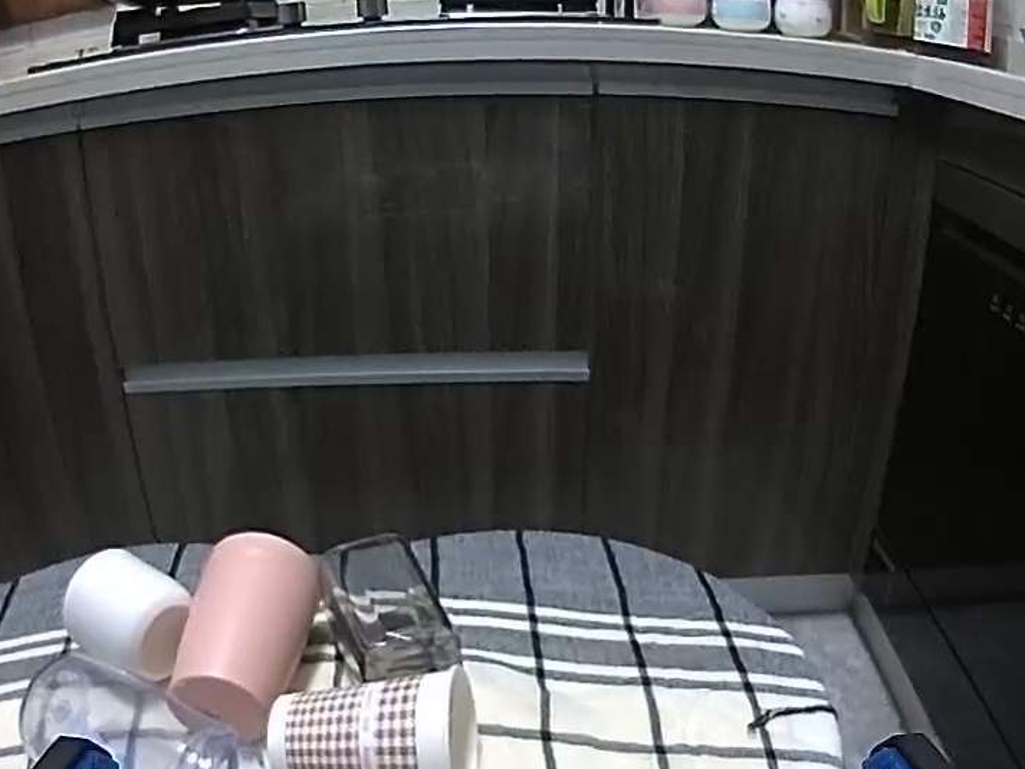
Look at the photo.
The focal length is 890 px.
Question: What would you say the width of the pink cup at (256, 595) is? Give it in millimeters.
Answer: That'd be about 68 mm.

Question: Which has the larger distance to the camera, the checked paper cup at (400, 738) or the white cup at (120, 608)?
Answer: I'd go with the white cup.

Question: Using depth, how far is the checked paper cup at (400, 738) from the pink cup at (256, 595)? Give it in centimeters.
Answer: That's roughly 13.3 cm.

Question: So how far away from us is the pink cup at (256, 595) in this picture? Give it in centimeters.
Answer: About 47.7 cm.

